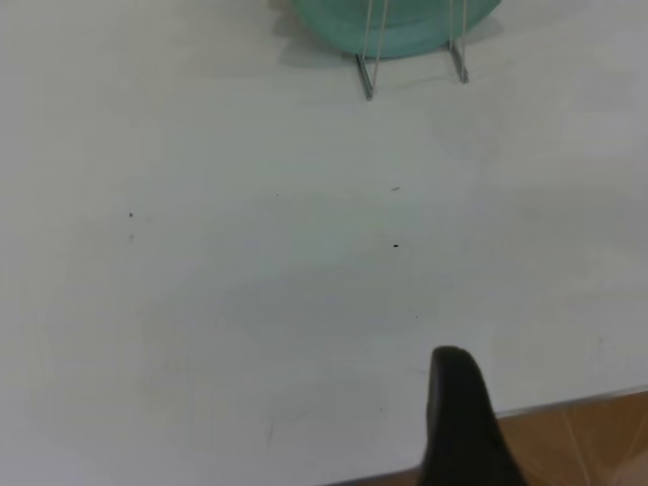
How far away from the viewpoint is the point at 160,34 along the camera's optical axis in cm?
58.5

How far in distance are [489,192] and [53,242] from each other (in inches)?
13.63

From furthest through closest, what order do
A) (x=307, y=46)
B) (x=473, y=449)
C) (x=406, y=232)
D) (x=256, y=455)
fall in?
1. (x=307, y=46)
2. (x=406, y=232)
3. (x=256, y=455)
4. (x=473, y=449)

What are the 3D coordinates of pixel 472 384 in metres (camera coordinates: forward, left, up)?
(0.109, -0.025, -0.023)

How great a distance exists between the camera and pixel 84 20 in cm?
59.9

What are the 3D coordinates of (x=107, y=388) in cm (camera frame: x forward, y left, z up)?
(43.8, 15.6, -9.7)

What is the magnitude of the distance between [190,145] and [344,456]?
0.933 feet

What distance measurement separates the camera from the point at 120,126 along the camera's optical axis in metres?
0.541

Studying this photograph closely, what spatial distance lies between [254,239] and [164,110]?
0.155 metres

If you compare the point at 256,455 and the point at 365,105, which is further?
the point at 365,105

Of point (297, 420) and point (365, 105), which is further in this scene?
point (365, 105)

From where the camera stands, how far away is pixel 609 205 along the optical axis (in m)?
0.480

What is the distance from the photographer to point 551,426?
0.410 m

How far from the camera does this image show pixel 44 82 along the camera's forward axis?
567mm

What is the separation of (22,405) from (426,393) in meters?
0.281

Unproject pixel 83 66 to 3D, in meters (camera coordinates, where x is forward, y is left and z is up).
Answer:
(0.573, 0.226, 0.169)

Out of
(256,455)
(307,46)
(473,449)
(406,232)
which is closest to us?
(473,449)

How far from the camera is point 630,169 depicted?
0.492m

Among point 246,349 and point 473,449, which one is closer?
point 473,449

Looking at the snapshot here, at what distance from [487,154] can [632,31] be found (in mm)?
187

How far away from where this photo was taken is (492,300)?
45.1 cm

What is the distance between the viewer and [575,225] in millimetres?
474

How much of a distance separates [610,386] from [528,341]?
0.058 m
